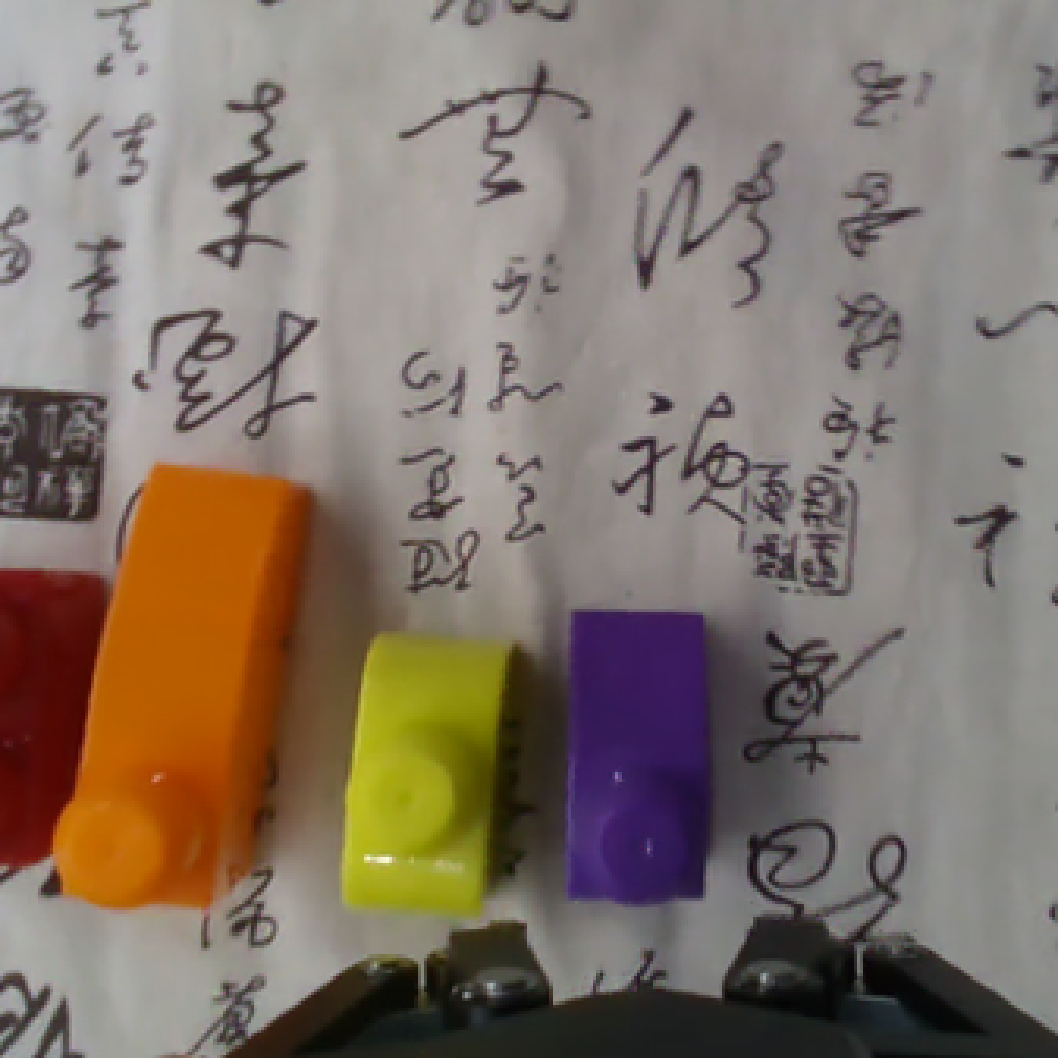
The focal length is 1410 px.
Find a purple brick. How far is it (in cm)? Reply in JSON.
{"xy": [642, 755], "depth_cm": 30.6}
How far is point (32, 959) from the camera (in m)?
0.335
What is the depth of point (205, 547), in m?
0.312
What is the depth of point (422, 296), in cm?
34.3
